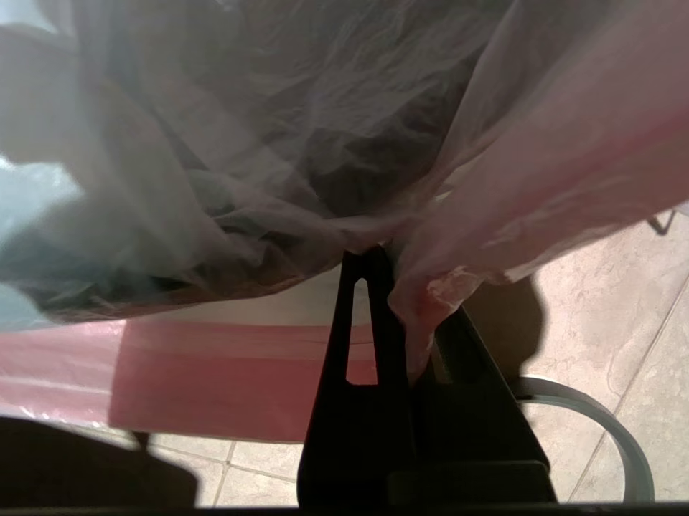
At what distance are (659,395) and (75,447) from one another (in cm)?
49.6

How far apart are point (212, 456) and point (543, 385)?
0.28 m

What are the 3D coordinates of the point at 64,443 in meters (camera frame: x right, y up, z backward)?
(-0.231, -0.153, -0.379)

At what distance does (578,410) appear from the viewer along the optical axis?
383mm

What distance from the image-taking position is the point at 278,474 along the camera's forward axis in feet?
1.28

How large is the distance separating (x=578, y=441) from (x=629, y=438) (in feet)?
0.15

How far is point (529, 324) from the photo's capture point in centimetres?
36.4

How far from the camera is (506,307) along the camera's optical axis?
0.36m

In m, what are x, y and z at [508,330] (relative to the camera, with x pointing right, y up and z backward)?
(0.131, -0.058, -0.365)

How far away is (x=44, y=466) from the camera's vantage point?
383 millimetres

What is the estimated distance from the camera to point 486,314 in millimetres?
364

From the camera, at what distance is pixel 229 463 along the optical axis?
1.270ft

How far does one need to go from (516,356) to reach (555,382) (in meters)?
0.04

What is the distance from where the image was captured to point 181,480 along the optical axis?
1.279 feet
